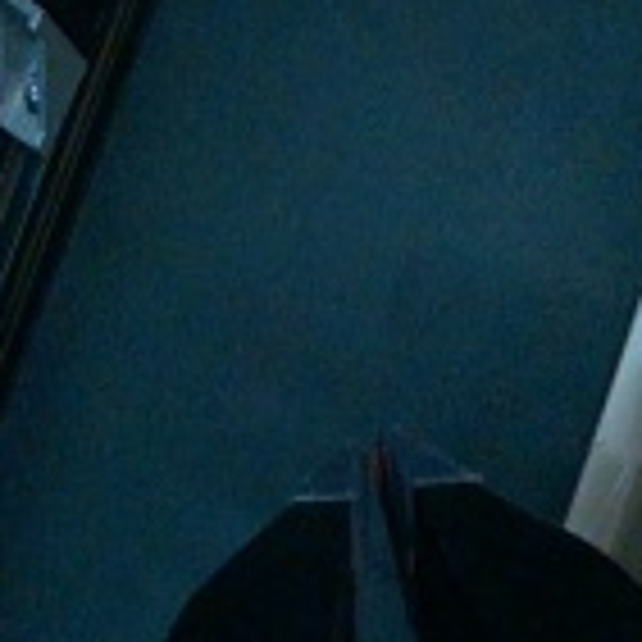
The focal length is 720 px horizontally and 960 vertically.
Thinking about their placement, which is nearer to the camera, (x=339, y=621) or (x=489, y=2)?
(x=339, y=621)

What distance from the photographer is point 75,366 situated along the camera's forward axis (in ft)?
0.945

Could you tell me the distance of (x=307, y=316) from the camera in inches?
10.82

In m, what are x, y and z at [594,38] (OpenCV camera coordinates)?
(0.104, -0.081, 0.268)

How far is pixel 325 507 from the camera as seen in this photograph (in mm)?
111

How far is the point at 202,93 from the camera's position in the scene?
0.956 feet

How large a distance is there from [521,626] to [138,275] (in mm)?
235

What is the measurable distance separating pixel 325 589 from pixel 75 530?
0.221m

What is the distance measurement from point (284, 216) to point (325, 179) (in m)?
0.019

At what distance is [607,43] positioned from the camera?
26.7 centimetres

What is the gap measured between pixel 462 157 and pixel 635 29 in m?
0.075

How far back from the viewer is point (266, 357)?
0.276 metres

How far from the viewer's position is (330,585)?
89 mm

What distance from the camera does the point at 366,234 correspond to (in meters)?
0.274

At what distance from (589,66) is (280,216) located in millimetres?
126

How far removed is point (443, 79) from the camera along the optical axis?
27.5 centimetres

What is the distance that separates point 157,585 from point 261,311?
0.089 meters

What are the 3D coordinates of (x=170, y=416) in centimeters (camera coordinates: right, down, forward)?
(-5.8, 2.8, 28.0)

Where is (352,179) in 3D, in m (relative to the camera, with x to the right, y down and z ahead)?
(0.013, -0.041, 0.277)

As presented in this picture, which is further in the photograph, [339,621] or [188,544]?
[188,544]
